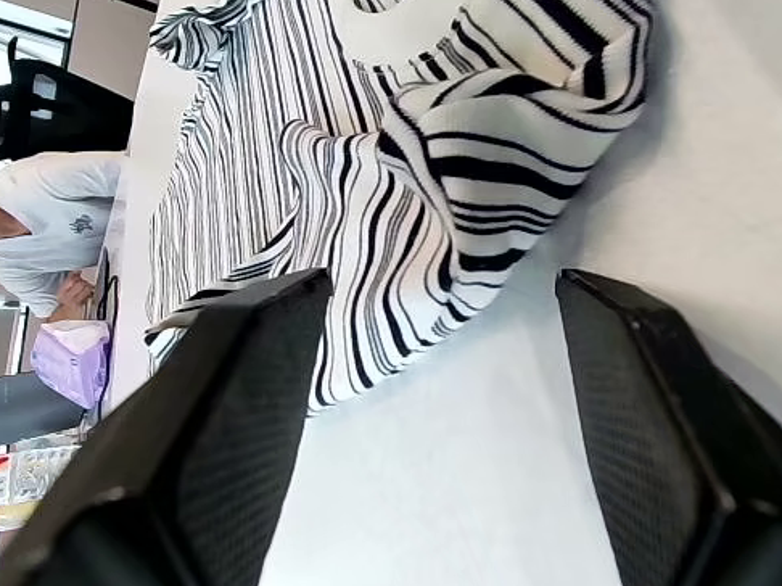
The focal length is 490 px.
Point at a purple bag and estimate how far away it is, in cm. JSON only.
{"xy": [71, 348], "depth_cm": 69.5}
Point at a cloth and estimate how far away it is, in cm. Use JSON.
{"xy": [396, 147], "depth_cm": 9.7}
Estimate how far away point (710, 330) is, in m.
0.083
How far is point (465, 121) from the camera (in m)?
0.085
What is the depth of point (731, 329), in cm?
8.1
